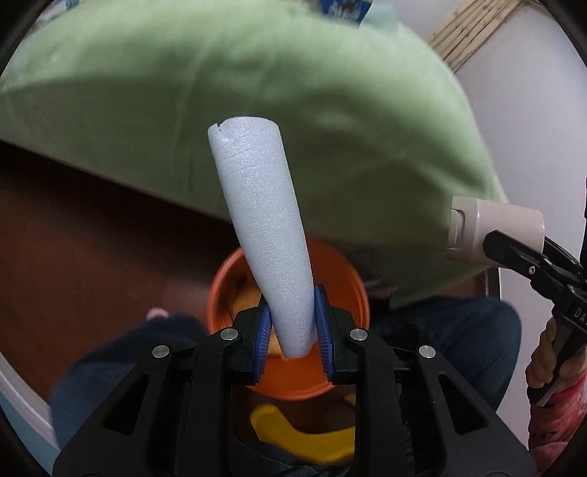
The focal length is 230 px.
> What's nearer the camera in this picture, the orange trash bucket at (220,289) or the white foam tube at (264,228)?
The white foam tube
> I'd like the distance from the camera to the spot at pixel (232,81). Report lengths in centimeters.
About 15.1 centimeters
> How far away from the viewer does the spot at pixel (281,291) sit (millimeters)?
About 113 millimeters
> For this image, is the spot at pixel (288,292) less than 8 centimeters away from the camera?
No
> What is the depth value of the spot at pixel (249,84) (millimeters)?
About 153 millimeters
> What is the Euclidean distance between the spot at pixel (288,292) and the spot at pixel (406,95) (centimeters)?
About 19.7 centimeters
